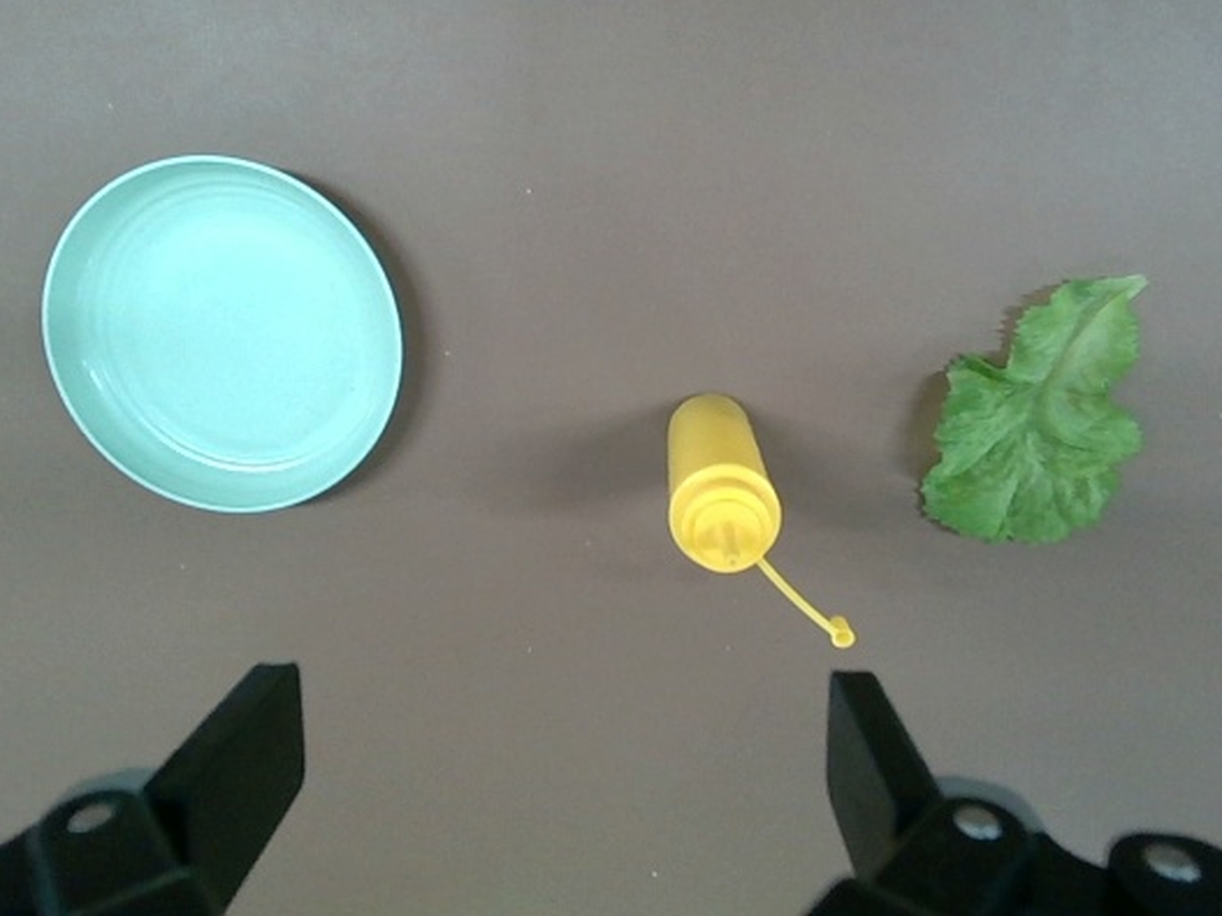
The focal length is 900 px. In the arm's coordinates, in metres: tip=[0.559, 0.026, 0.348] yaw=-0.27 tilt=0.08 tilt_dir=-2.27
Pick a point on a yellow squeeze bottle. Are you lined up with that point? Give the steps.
Yellow squeeze bottle: at (726, 509)
Going straight down, the gripper lands at: (626, 353)
Gap right in the image ~ 0.045 m
Gap up in the image ~ -0.038 m
Image right, in the arm's axes = (cos(yaw), sin(yaw)) = (cos(-0.27), sin(-0.27)) = (0.964, -0.267)
Image up, in the arm's axes = (-sin(yaw), cos(yaw)) = (0.267, 0.964)
Move = gap right * image right + gap up * image up = 0.045 * (0.964, -0.267) + (-0.038) * (0.267, 0.964) = (0.033, -0.049) m
New position = tip + move = (0.559, 0.026) + (0.033, -0.049) = (0.592, -0.023) m
Distance to move = sqrt(0.033**2 + (-0.049)**2) = 0.059 m
Lined up (within 0.02 m)? 0.059 >= 0.02, so no
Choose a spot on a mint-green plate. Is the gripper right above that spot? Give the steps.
Mint-green plate: at (226, 349)
Going straight down, the gripper lands at: (626, 353)
Gap right in the image ~ -0.229 m
Gap up in the image ~ 0.005 m
Image right, in the arm's axes = (cos(yaw), sin(yaw)) = (cos(-0.27), sin(-0.27)) = (0.964, -0.267)
Image up, in the arm's axes = (-sin(yaw), cos(yaw)) = (0.267, 0.964)
Move = gap right * image right + gap up * image up = -0.229 * (0.964, -0.267) + 0.005 * (0.267, 0.964) = (-0.219, 0.066) m
New position = tip + move = (0.559, 0.026) + (-0.219, 0.066) = (0.340, 0.092) m
Distance to move = sqrt((-0.219)**2 + 0.066**2) = 0.229 m
Lined up (within 0.02 m)? 0.229 >= 0.02, so no
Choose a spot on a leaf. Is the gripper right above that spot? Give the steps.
Leaf: at (1035, 439)
Going straight down, the gripper lands at: (626, 353)
Gap right in the image ~ 0.230 m
Gap up in the image ~ -0.050 m
Image right, in the arm's axes = (cos(yaw), sin(yaw)) = (cos(-0.27), sin(-0.27)) = (0.964, -0.267)
Image up, in the arm's axes = (-sin(yaw), cos(yaw)) = (0.267, 0.964)
Move = gap right * image right + gap up * image up = 0.230 * (0.964, -0.267) + (-0.050) * (0.267, 0.964) = (0.208, -0.110) m
New position = tip + move = (0.559, 0.026) + (0.208, -0.110) = (0.767, -0.084) m
Distance to move = sqrt(0.208**2 + (-0.110)**2) = 0.235 m
Lined up (within 0.02 m)? 0.235 >= 0.02, so no
